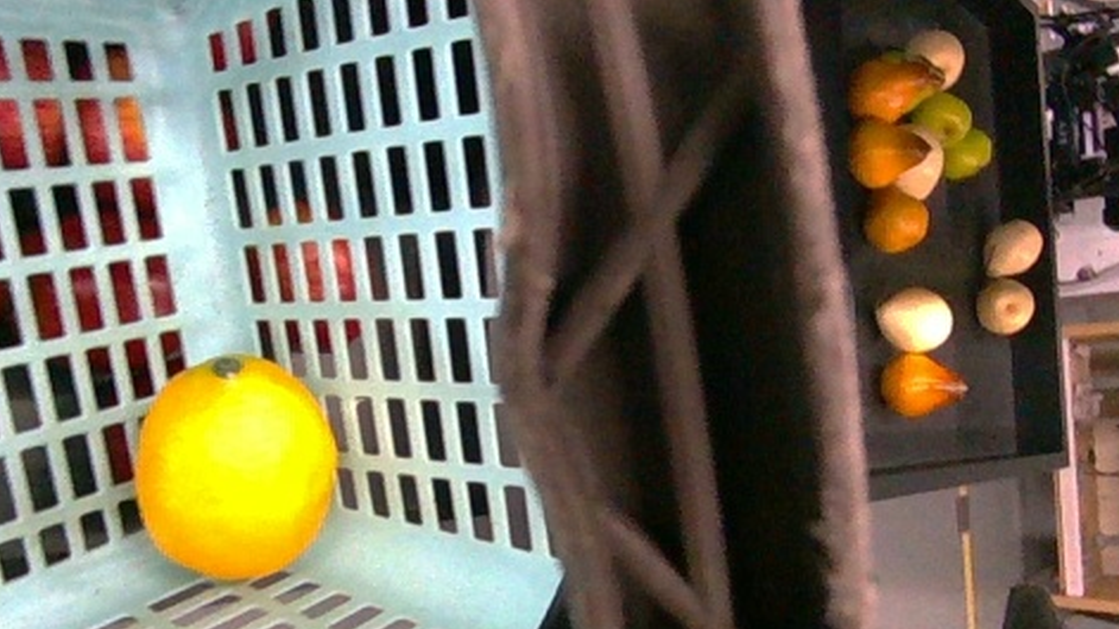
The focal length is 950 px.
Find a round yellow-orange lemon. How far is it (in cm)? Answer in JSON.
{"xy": [234, 466], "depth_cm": 29.7}
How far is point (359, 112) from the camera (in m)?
0.297
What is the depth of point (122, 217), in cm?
31.0
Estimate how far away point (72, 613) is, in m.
0.304
